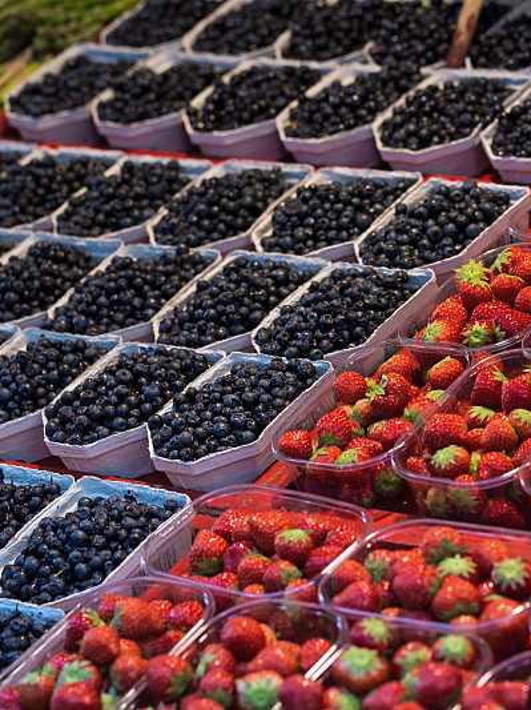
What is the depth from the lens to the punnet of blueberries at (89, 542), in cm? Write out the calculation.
Edge pixels: (1, 597), (177, 503)
Real span parallel to the image plane ≈ 43.4 cm
Apparent span = √((177 - 1)² + (597 - 503)²) = 200 px
Focal length ≈ 1150 px
Distance = focal length × real span / apparent span = 1150 × 43.4 / 200 = 249.6 cm
